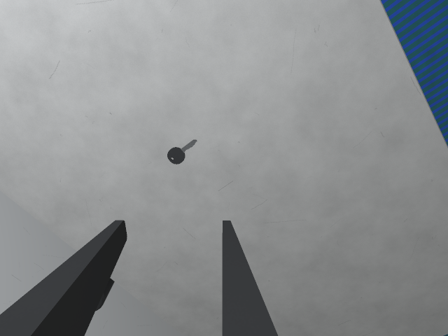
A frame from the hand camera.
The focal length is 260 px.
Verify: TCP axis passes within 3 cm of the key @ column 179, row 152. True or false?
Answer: false
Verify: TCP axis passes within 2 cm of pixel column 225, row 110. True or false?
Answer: false
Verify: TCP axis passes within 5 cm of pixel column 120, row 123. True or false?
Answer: false
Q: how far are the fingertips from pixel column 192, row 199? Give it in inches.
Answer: 9.5 in in a straight line.
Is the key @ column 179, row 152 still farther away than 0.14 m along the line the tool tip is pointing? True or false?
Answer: true
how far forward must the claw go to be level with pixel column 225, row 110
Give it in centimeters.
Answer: 21.3 cm in the pointing direction.
